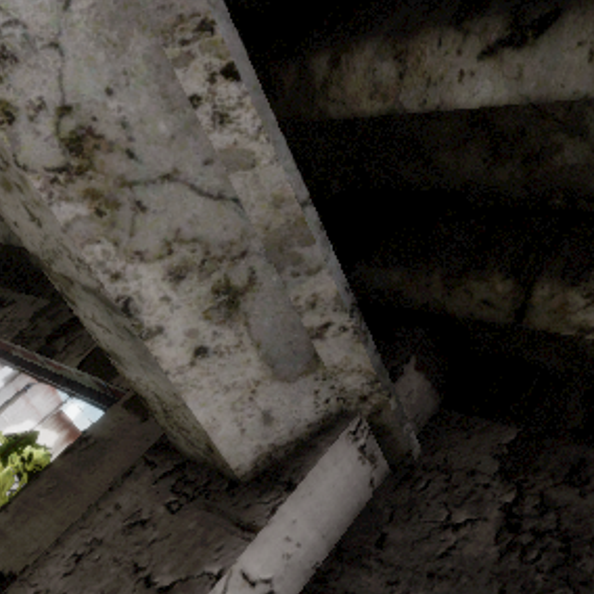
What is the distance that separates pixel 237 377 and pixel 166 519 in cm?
43

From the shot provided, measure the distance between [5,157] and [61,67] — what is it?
0.19m

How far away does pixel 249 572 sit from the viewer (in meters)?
1.47

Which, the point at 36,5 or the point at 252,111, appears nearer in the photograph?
the point at 36,5

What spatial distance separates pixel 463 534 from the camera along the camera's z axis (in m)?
1.53

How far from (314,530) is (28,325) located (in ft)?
8.30

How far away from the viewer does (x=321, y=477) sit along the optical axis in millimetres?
1597

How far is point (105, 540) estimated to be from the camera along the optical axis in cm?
167

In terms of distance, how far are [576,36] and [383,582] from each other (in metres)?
1.20

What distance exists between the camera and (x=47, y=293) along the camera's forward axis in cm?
388

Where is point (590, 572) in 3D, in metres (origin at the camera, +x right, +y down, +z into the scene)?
(0.62, 0.58, 1.33)

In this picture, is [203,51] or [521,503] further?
[521,503]

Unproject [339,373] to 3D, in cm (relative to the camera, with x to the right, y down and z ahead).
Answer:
(11, 19, 161)

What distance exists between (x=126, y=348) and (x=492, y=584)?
0.95 meters

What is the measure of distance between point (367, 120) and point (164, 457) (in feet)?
3.40

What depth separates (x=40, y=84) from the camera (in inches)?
46.3

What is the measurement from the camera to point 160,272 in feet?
4.47

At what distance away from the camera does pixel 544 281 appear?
134 centimetres

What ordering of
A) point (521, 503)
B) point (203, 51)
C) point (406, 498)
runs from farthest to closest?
point (406, 498) → point (521, 503) → point (203, 51)

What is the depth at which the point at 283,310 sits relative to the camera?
150 centimetres

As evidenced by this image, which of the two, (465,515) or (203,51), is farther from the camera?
(465,515)

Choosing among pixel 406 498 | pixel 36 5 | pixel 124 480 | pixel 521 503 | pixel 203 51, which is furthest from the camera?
pixel 124 480

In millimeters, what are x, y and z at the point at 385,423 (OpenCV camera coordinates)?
(233, 329, 1694)
